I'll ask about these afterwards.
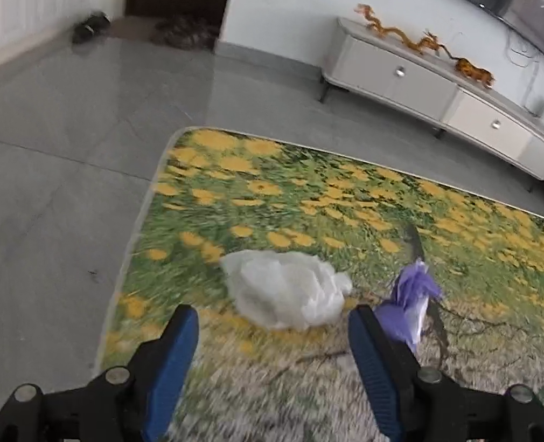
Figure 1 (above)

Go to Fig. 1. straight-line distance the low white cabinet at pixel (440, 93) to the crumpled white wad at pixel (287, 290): 1636 mm
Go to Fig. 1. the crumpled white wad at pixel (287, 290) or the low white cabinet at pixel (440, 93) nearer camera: The crumpled white wad
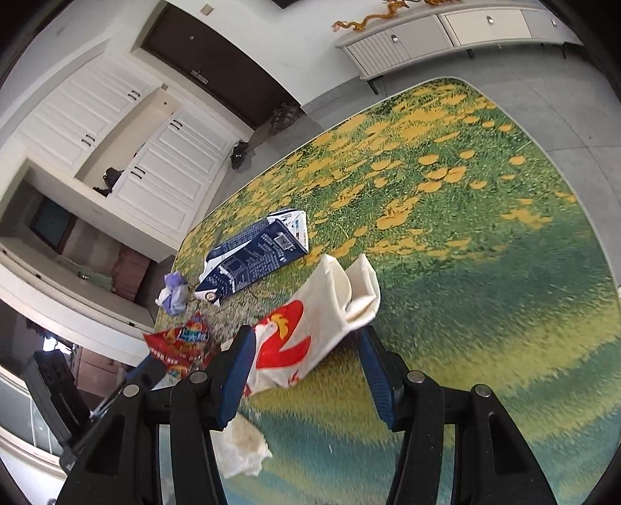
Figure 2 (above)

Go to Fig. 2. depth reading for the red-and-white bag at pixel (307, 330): 135 mm
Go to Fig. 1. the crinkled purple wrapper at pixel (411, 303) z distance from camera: 174 mm
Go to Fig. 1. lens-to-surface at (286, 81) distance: 1637 mm
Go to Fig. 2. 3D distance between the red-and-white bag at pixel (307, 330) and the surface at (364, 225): 85 mm
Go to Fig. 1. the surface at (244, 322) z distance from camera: 174 mm
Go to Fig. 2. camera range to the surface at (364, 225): 167 mm
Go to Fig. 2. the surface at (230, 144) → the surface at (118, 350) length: 2365 mm
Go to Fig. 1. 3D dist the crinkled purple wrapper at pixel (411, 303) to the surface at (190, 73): 1563 mm
